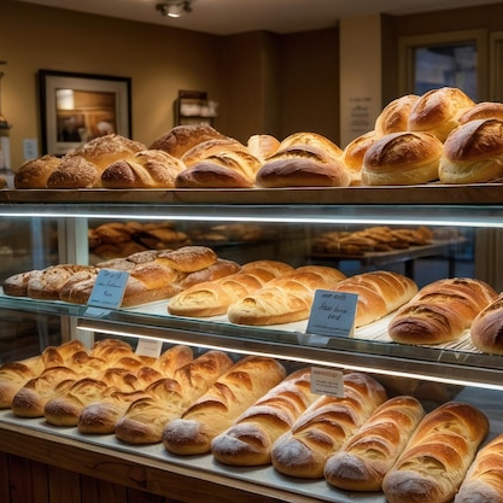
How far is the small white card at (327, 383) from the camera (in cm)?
186.8
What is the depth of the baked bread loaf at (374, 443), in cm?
166.5
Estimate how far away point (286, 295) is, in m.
1.88
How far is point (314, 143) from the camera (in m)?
1.96
